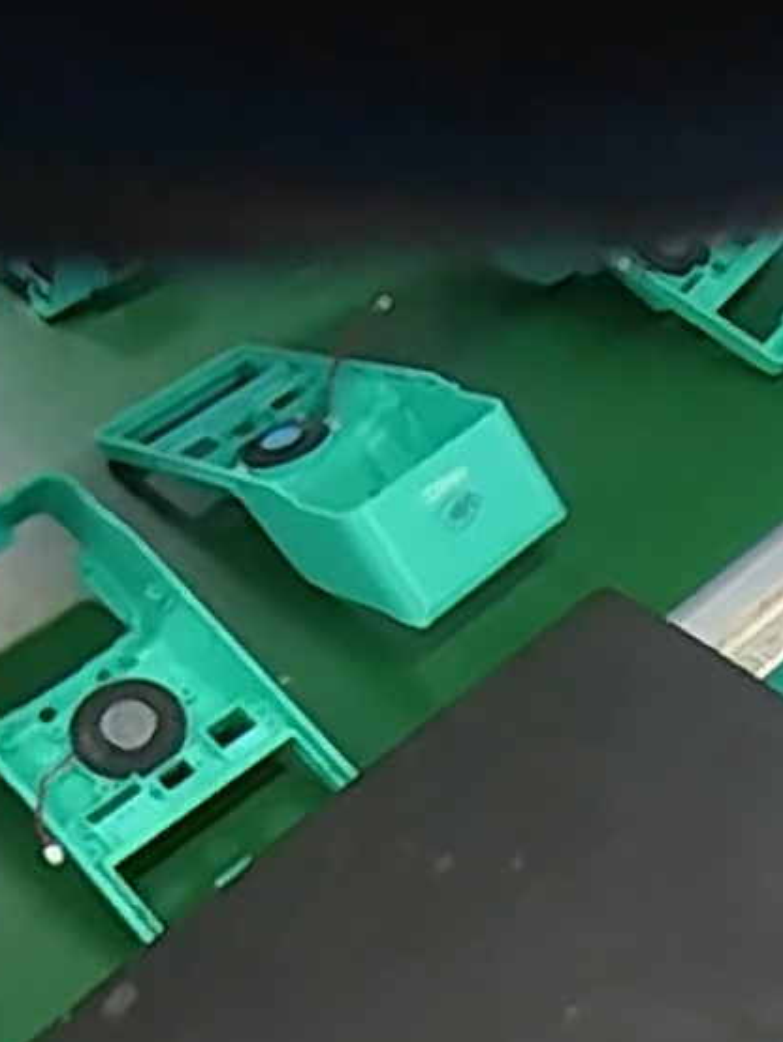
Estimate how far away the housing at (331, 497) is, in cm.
56.2
